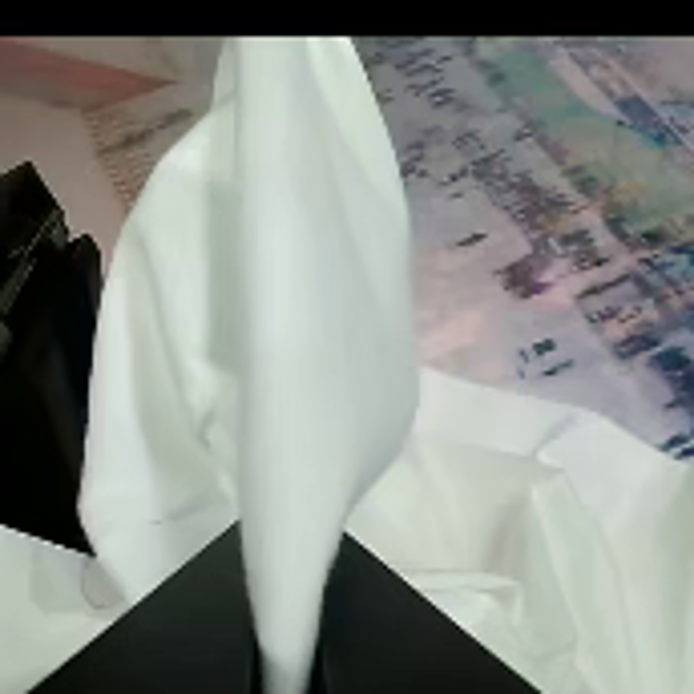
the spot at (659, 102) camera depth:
64.7 cm
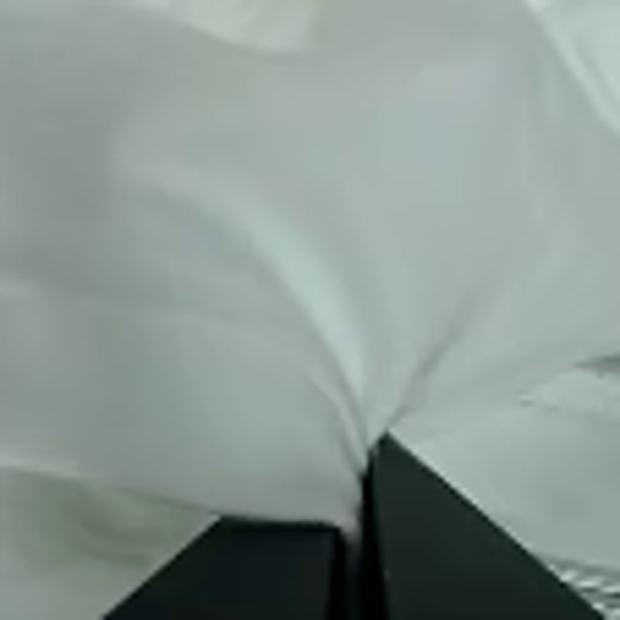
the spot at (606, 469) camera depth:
40.4 cm
